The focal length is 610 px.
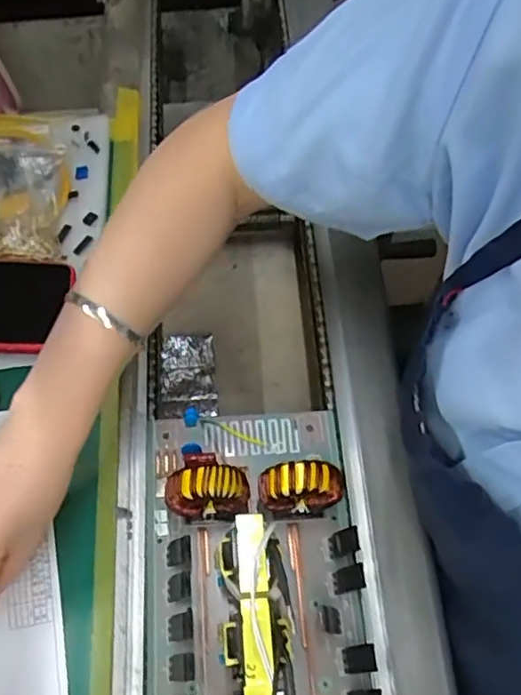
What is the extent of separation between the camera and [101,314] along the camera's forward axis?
0.35 m

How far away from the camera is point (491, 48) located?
0.841ft

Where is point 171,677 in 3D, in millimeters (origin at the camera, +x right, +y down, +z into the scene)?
(-54, 200, 343)

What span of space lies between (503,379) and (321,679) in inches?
8.49

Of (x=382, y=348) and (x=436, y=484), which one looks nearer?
(x=436, y=484)

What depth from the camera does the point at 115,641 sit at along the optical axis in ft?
1.12

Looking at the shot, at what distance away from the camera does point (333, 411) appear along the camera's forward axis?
0.45 meters

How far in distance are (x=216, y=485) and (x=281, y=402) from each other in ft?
0.71

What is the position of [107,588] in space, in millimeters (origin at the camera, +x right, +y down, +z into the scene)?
(-97, 152, 360)

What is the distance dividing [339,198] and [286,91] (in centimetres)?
6.1

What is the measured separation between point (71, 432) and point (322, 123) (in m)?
0.21

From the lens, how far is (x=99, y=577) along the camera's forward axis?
1.191 ft

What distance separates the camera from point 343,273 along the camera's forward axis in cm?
47.4

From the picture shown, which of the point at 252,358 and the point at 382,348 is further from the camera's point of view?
the point at 252,358

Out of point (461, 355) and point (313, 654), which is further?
point (313, 654)

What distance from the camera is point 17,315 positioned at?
61.7 cm

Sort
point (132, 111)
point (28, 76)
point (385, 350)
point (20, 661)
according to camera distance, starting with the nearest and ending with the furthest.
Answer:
point (20, 661)
point (385, 350)
point (132, 111)
point (28, 76)

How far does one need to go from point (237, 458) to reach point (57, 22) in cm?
62.5

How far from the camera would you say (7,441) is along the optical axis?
330mm

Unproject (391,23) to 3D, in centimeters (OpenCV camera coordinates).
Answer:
(5.5, -13.8, 29.9)

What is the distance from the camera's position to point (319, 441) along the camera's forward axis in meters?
0.43

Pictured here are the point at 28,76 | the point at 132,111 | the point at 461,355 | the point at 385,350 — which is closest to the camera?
the point at 461,355

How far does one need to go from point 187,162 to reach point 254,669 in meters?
0.30
